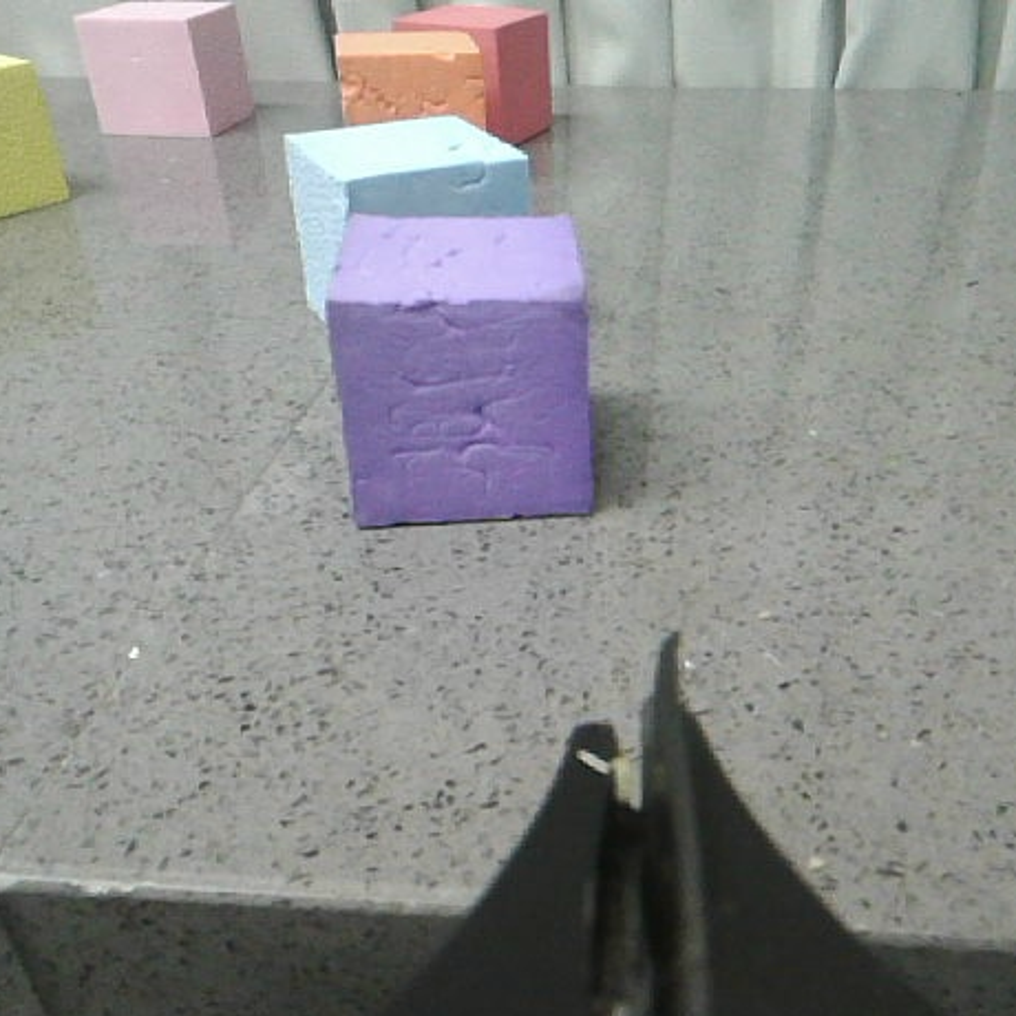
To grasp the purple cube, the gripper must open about 2.3in.
